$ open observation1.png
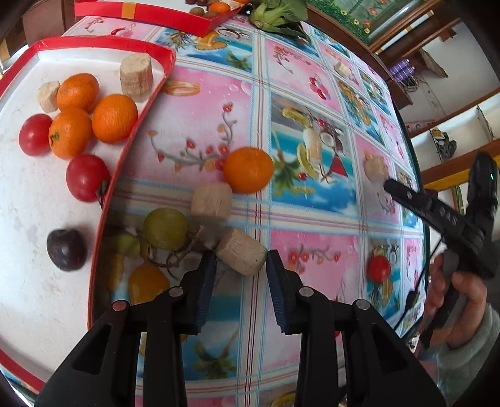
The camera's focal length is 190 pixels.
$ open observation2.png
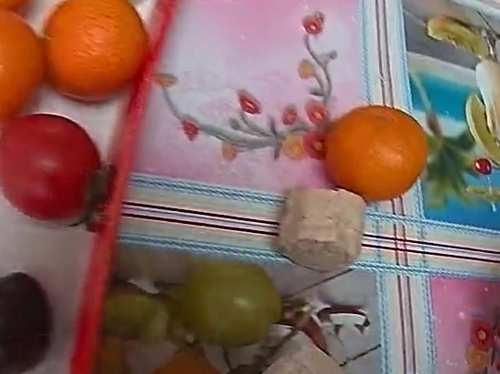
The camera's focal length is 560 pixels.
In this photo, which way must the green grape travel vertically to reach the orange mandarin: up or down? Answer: Up
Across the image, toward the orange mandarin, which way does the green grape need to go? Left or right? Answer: Right
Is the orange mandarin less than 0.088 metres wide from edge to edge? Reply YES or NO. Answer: YES
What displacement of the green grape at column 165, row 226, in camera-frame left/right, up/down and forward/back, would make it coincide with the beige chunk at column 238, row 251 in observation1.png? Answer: Right 0.042 metres / down 0.014 metres / forward 0.006 metres
